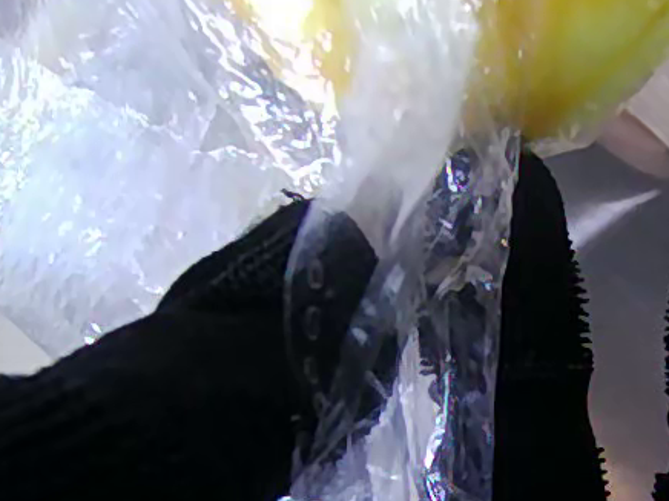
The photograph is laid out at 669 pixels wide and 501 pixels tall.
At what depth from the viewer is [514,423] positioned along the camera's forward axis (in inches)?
4.35

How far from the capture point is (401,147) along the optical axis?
10.5 centimetres

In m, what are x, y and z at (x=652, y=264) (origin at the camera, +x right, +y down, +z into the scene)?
(0.218, 0.007, 0.554)

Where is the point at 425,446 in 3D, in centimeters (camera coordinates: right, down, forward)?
(1.1, 2.4, 10.1)

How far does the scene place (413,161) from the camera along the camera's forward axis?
0.341ft

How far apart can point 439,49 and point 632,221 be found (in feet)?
1.677

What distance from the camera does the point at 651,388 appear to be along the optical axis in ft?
1.686

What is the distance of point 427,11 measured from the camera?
0.107 metres

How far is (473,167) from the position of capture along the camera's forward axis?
105 millimetres

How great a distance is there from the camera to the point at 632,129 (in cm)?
61.3

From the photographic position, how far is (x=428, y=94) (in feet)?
0.348

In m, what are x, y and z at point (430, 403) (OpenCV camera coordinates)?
(0.012, 0.019, 0.101)

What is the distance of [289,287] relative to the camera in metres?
0.096
